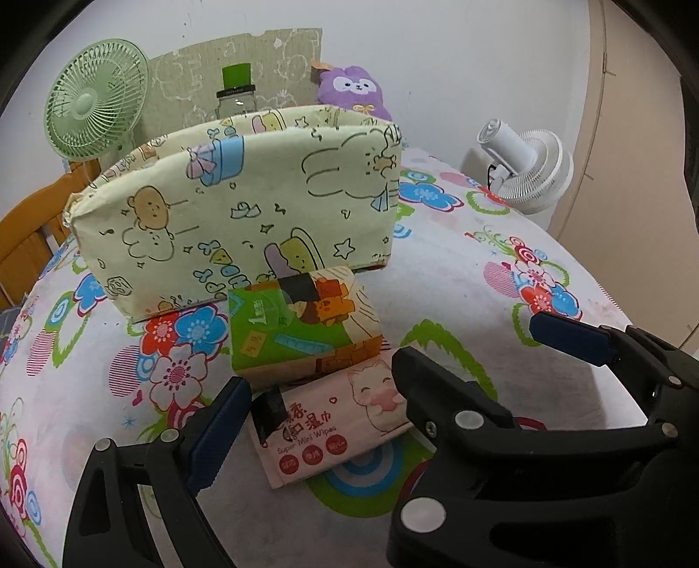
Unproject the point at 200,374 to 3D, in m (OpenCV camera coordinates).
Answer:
(-0.082, 0.037, 0.126)

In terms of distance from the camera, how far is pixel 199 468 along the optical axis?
0.199 feet

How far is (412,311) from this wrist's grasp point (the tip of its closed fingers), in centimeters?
5.7

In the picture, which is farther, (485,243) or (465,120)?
(465,120)

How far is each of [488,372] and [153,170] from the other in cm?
19.7

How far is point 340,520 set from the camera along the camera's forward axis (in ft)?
0.271

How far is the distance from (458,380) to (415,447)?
2.03 inches

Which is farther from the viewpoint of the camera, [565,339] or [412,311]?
[412,311]

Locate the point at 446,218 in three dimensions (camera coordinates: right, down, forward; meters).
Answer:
(0.093, -0.087, 0.246)

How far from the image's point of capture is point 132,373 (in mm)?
121

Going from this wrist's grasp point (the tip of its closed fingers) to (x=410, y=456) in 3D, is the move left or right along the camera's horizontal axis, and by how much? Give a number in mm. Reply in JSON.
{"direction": "right", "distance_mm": 26}

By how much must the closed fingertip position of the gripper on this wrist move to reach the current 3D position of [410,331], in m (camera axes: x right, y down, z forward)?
(0.034, -0.020, 0.020)

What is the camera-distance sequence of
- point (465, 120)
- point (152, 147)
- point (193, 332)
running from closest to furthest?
point (193, 332) < point (152, 147) < point (465, 120)

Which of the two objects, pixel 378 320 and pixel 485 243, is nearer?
pixel 378 320

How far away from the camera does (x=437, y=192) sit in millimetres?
294

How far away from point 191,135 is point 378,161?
0.192 metres

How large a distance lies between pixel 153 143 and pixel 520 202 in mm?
754

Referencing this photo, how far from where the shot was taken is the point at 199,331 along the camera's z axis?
0.145 metres

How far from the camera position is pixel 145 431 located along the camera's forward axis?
9.8 cm

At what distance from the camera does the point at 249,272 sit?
150 millimetres

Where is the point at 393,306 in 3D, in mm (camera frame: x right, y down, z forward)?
(25, 1, 164)

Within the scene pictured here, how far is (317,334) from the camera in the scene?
0.120 meters

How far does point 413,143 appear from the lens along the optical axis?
623 mm

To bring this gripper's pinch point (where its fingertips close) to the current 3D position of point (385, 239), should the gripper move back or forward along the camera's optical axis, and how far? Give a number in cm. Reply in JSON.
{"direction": "forward", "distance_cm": 3.6}

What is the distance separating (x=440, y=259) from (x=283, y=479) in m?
0.179

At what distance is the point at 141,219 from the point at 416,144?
2.355ft

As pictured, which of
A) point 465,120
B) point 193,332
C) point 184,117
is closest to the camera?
point 193,332
